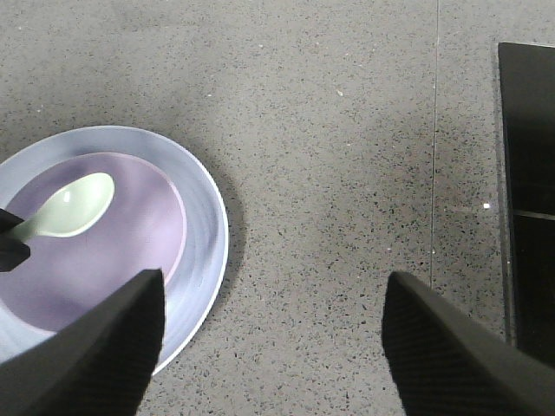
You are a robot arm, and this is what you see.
Q1. Can you tell how far the surface at (164, 224) is from the camera?
A1. roughly 13.4 inches

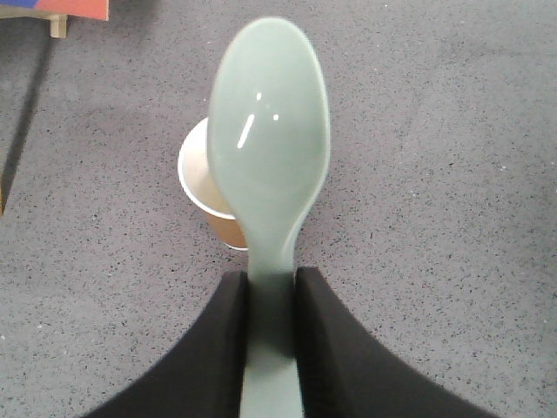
Q2. Can you tell how far the surface at (446, 404) is from the camera?
A2. roughly 2.4 inches

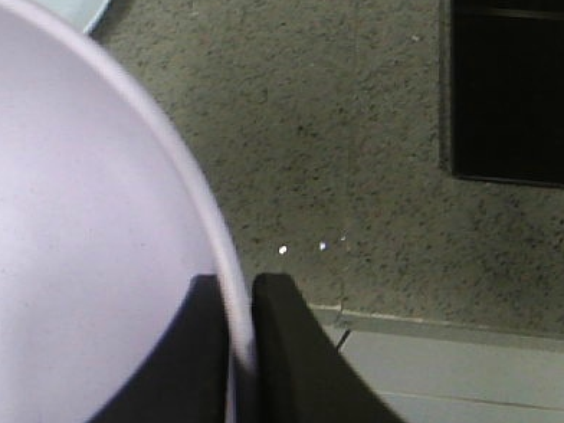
Q3. Can you tell how far the surface at (196, 299) is from the camera?
A3. roughly 4.1 inches

